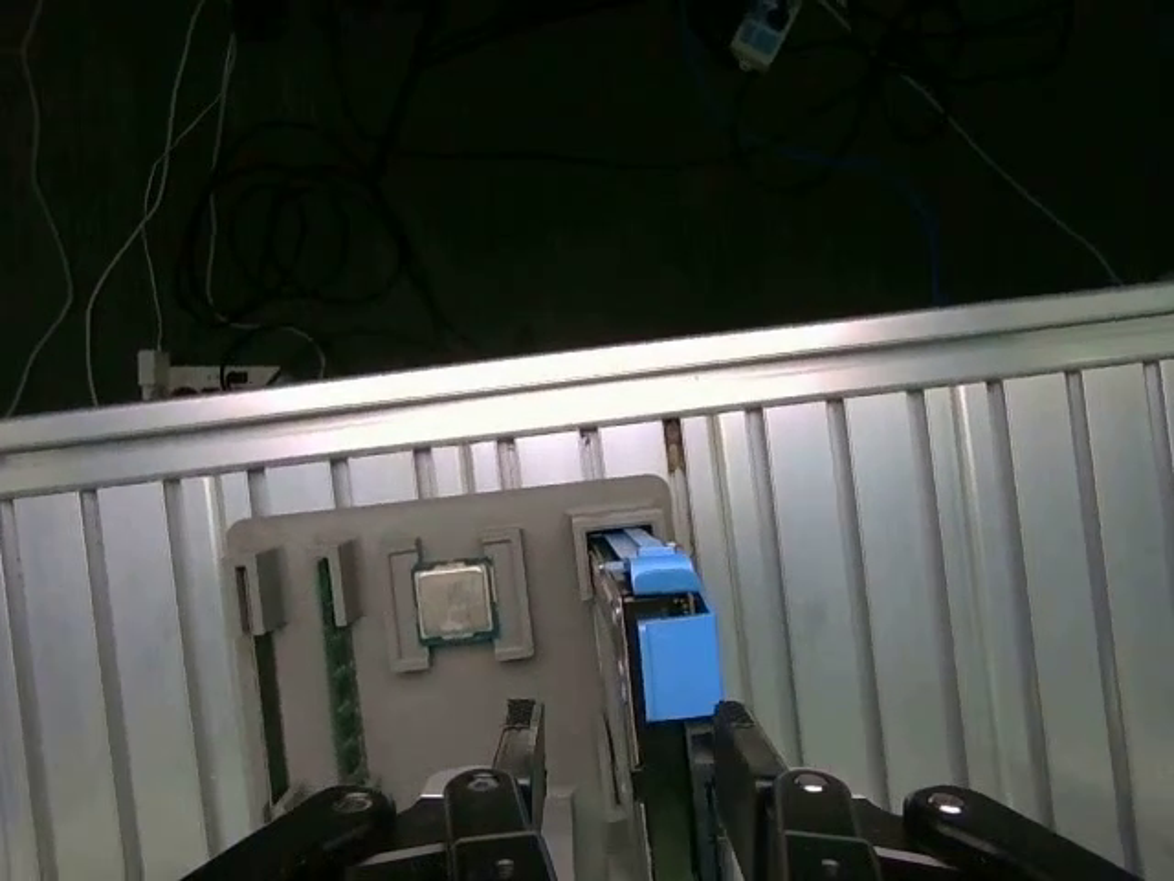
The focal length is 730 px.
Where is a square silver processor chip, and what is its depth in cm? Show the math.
Position in the image: (454, 591)
Opposite edges: (451, 565), (458, 641)
Apparent size = sqrt((458 - 451)^2 + (641 - 565)^2) = 76 px
Actual size: about 3.5 cm
Distance from the camera = focal length * actual size / apparent size = 730 * 3.5 / 76 = 33.6 cm
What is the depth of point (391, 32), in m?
1.160
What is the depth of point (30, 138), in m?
1.173
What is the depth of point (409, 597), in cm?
32.6
